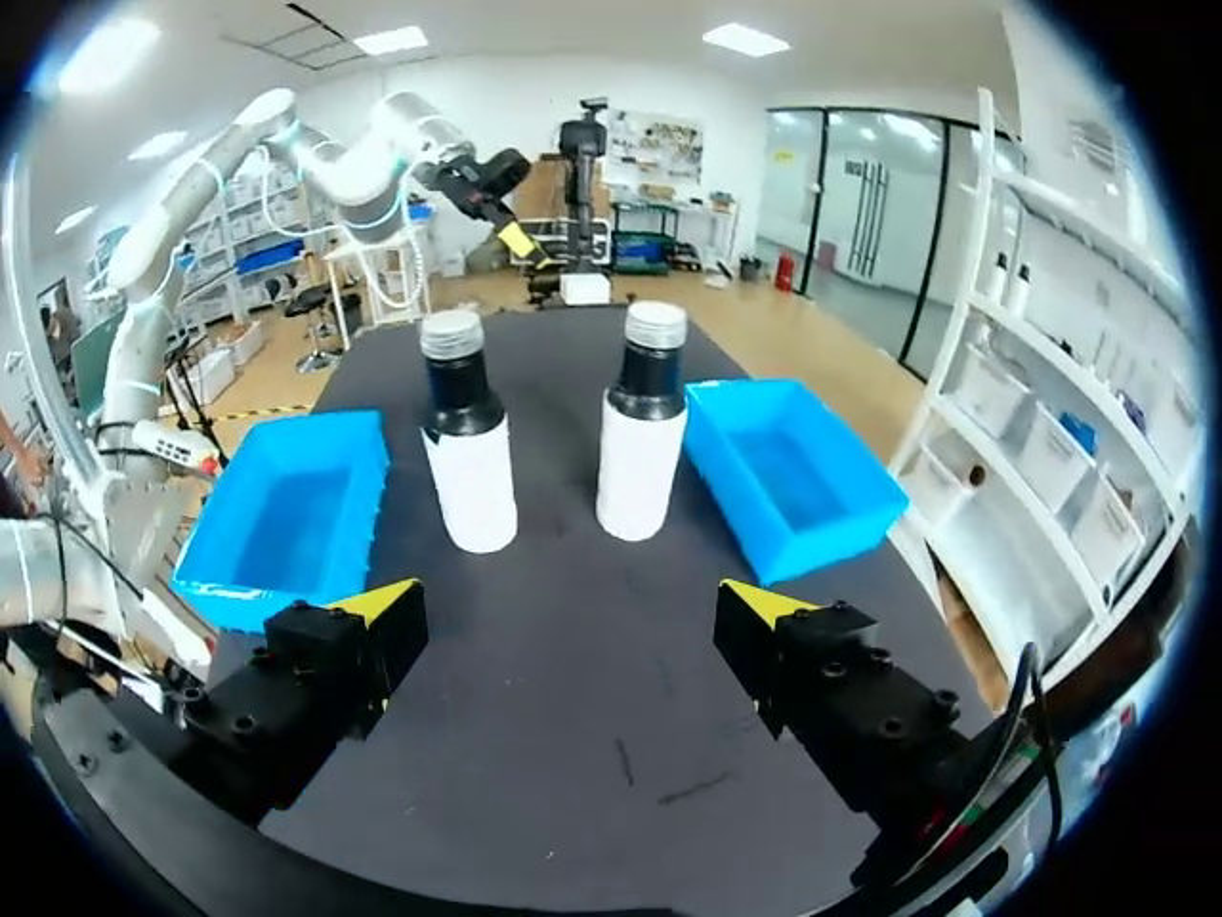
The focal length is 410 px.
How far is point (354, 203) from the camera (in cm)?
42.4
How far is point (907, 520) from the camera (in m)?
1.172
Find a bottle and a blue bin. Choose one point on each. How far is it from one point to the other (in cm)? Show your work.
Bottle: at (642, 405), depth ≈ 27.8 cm
Blue bin: at (804, 495), depth ≈ 40.1 cm
Gap across the image ≈ 21.8 cm
Depth gap = 40.1 − 27.8 = 12.3 cm
Straight-line distance = √(gap across the image² + depth gap²) = √(21.8² + 12.3²) = 25.0 cm
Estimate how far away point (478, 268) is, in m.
3.737
